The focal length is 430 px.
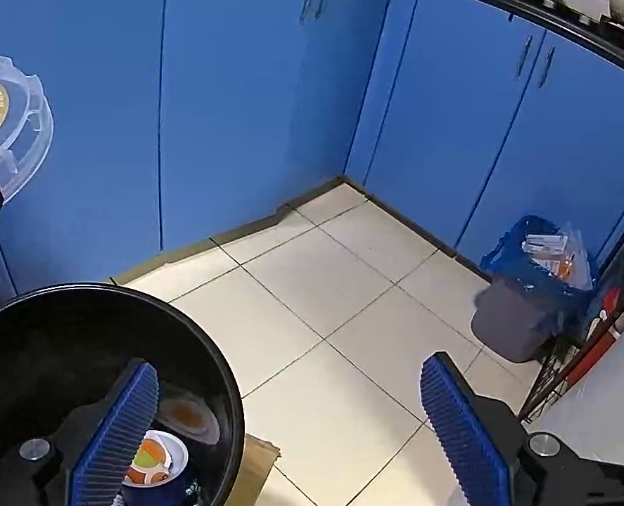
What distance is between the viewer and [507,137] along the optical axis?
1.03 meters

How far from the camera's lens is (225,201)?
108.1cm

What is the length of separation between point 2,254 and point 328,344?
2.379 feet

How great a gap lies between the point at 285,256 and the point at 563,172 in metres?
0.78

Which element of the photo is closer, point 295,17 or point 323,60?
point 295,17

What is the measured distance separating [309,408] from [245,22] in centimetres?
79.6

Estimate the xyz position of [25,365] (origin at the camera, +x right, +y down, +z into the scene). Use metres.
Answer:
(-0.233, 0.094, 0.290)

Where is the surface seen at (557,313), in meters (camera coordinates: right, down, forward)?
(0.572, 0.142, 0.885)

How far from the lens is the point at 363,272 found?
1.19 metres

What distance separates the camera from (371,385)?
912mm

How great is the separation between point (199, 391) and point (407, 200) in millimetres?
1147

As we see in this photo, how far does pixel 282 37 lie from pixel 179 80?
0.27m

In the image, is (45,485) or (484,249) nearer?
(45,485)

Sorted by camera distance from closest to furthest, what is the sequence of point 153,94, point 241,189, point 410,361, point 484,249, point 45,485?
1. point 45,485
2. point 153,94
3. point 410,361
4. point 241,189
5. point 484,249

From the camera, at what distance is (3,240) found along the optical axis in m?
0.66

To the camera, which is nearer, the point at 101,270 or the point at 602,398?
the point at 602,398

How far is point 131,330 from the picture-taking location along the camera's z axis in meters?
0.31

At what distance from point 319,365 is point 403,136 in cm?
73.4

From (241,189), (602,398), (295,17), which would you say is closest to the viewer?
(602,398)

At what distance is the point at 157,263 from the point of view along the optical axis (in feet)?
3.44

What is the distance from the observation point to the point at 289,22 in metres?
0.86

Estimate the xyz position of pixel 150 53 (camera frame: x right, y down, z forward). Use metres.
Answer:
(-0.287, -0.360, 0.682)

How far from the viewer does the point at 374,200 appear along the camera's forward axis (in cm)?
148.2
